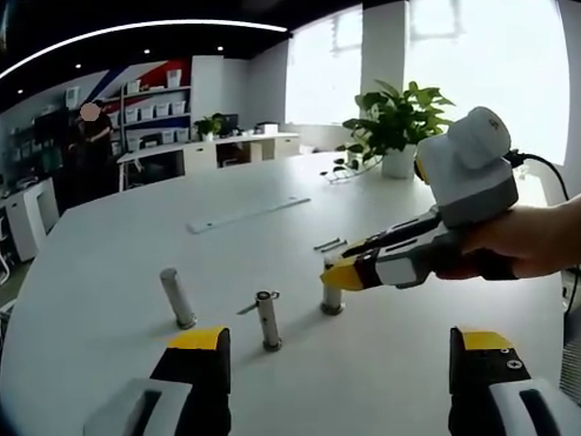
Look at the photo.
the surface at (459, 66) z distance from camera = 1.735 metres
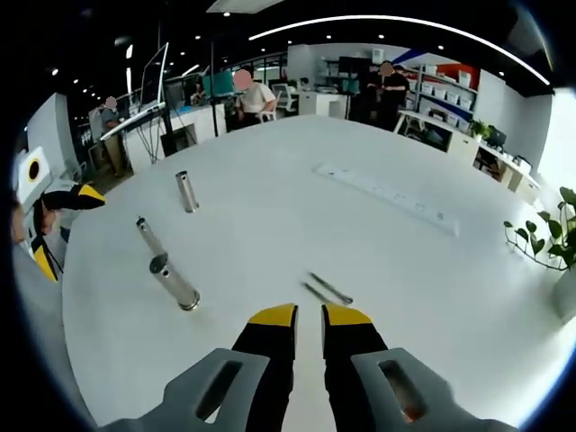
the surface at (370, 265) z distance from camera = 0.199 metres
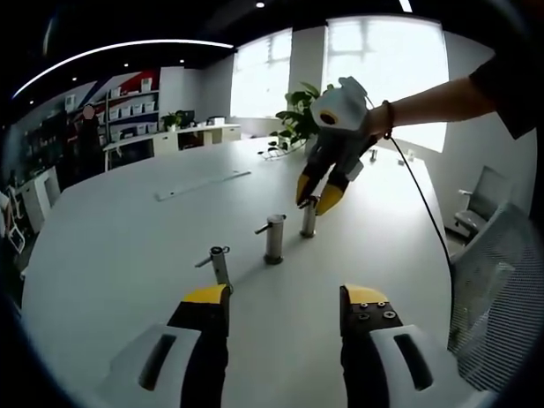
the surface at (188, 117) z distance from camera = 3.407 metres
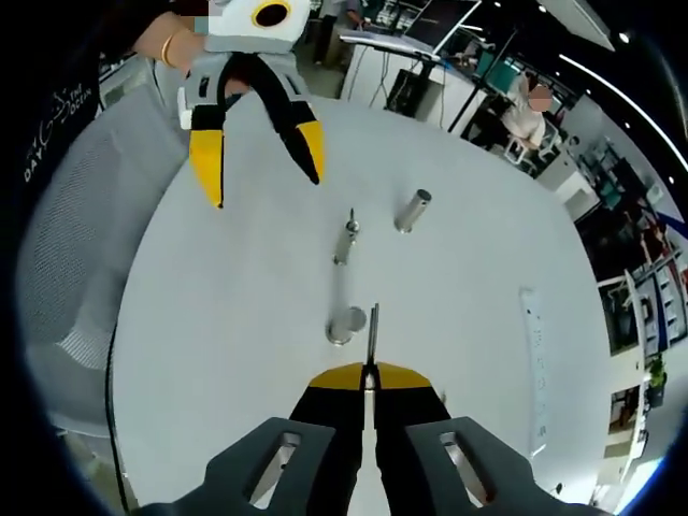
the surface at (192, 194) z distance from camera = 0.237 metres
